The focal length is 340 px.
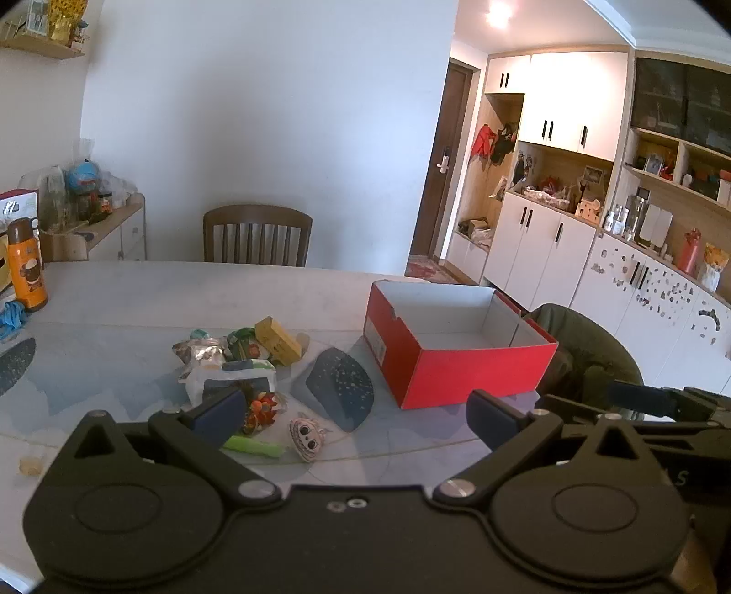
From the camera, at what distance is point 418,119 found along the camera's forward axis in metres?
1.381

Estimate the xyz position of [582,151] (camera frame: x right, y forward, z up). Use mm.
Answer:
(1506, 1749, 1076)

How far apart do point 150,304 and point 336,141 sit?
109.0 cm

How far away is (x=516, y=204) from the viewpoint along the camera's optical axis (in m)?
2.444

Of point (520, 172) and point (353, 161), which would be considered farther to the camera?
point (520, 172)

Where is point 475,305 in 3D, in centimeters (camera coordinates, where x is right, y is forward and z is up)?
(24.4, 68.7, 1.2)

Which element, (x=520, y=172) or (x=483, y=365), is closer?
(x=483, y=365)

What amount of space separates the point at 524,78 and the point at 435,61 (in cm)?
156.1

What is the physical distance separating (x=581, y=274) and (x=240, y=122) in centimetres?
212.6

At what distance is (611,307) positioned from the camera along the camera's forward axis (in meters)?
1.650

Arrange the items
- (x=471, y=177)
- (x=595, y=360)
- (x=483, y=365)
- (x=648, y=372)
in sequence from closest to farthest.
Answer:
1. (x=483, y=365)
2. (x=595, y=360)
3. (x=648, y=372)
4. (x=471, y=177)

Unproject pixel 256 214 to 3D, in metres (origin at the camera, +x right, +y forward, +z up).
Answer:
(-0.415, 1.300, 0.394)

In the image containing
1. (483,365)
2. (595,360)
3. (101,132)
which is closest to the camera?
(483,365)

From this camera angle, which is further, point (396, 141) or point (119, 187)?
point (396, 141)

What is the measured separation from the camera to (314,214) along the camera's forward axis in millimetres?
1489

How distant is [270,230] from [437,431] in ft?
3.816

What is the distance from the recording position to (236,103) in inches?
45.07

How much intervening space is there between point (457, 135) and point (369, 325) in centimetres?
312.9

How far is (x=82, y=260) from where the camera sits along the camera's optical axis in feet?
2.339

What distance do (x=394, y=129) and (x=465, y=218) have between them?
81.88 inches

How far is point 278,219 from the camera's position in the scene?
4.373 ft

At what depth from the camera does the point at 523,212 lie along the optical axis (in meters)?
2.371

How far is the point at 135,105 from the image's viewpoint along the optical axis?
0.994 meters
